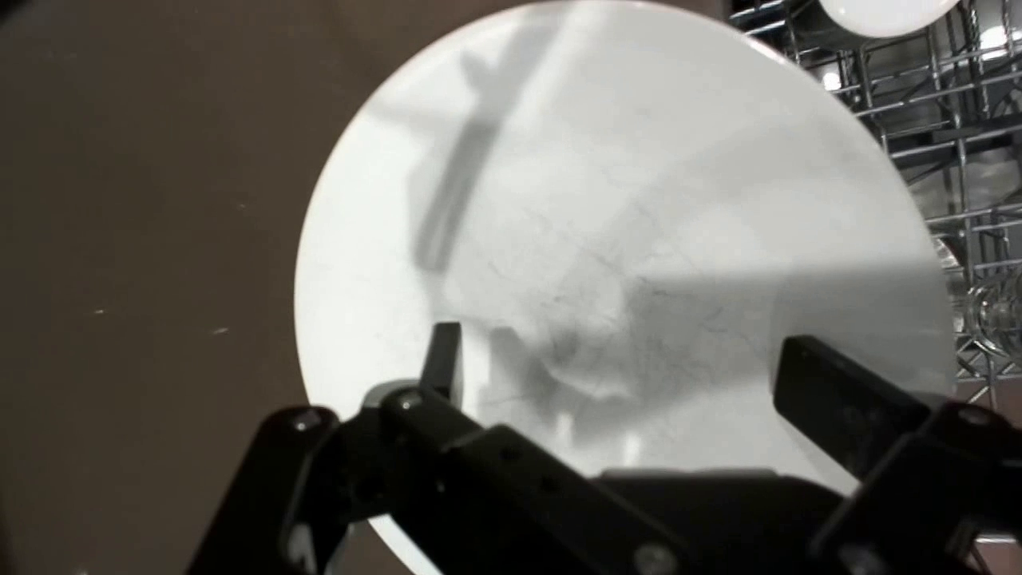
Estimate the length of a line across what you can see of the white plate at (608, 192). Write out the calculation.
True size ~ 17.0 cm
Edge pixels: (307, 217), (935, 259)
Size in the image = sqrt((935 - 307)**2 + (259 - 217)**2) = 629 px
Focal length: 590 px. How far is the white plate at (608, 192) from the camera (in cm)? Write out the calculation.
Depth = focal length * true size / size in the image = 590 * 17.0 / 629 = 15.9 cm
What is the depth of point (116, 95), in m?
0.271
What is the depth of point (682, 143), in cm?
14.6
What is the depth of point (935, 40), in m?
0.397
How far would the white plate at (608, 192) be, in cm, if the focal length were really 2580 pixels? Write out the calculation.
Depth = focal length * true size / size in the image = 2580 * 17.0 / 629 = 69.7 cm
